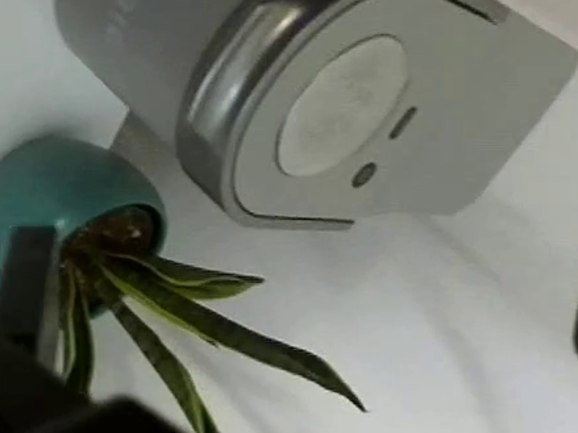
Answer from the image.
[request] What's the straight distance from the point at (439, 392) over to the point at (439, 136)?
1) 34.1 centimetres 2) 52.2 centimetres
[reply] 2) 52.2 centimetres
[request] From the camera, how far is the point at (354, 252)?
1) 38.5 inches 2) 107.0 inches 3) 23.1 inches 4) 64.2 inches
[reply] 1) 38.5 inches
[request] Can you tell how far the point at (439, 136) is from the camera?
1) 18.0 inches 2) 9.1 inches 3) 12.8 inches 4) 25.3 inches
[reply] 1) 18.0 inches
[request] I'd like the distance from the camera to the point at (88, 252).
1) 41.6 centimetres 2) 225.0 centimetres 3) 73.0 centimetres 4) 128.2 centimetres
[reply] 3) 73.0 centimetres
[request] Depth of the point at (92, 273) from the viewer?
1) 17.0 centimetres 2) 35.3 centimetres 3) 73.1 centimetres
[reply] 3) 73.1 centimetres
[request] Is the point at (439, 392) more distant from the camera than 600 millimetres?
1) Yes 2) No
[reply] 1) Yes
